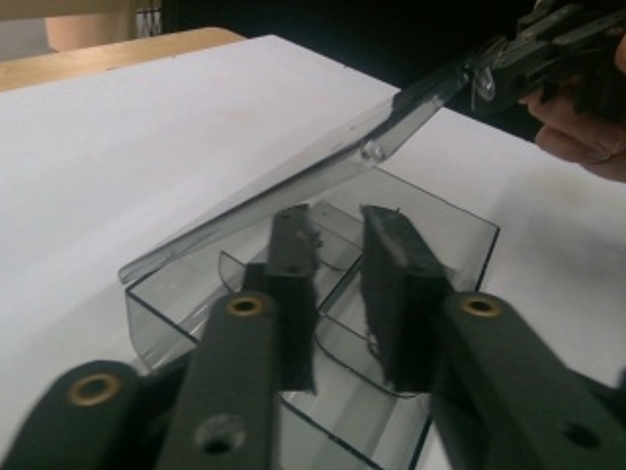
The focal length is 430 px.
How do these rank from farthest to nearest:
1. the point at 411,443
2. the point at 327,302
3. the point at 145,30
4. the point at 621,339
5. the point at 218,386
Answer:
the point at 145,30 → the point at 621,339 → the point at 327,302 → the point at 411,443 → the point at 218,386

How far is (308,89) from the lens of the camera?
1.616ft

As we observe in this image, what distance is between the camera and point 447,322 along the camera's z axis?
0.073 metres

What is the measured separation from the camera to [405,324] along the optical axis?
0.266ft

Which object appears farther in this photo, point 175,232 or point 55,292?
point 175,232

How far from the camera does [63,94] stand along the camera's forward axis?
354mm

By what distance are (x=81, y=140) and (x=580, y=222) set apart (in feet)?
1.401

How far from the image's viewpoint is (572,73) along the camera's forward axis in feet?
0.763

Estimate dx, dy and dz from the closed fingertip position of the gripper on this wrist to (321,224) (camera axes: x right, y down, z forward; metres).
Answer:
(0.001, -0.010, 0.185)

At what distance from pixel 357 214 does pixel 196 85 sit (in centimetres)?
23.6

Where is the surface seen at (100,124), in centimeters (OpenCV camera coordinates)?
(-17.1, -8.9, 33.3)

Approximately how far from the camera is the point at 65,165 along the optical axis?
0.285 meters

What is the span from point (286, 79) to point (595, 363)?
1.333 feet

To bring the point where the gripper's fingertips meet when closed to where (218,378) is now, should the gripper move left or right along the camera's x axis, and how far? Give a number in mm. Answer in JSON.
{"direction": "left", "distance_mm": 18}

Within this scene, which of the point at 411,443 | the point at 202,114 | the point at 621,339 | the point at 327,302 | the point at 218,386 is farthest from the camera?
the point at 202,114

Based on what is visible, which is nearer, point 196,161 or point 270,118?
point 196,161

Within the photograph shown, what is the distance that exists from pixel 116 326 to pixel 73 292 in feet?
0.104

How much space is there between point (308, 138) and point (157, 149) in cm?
14.0

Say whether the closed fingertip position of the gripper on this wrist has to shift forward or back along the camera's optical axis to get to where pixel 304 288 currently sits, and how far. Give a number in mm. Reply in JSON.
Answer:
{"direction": "back", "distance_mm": 32}

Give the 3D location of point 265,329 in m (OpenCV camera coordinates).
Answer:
(-0.008, 0.015, 0.069)

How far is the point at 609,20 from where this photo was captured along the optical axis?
0.223 m

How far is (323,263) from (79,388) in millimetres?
213

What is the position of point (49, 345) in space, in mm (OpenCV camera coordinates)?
(-119, 50, 186)

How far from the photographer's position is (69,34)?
4.895 feet

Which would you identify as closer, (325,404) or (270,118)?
(325,404)

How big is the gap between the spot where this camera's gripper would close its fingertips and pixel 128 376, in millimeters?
63

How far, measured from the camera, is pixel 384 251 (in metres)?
0.090
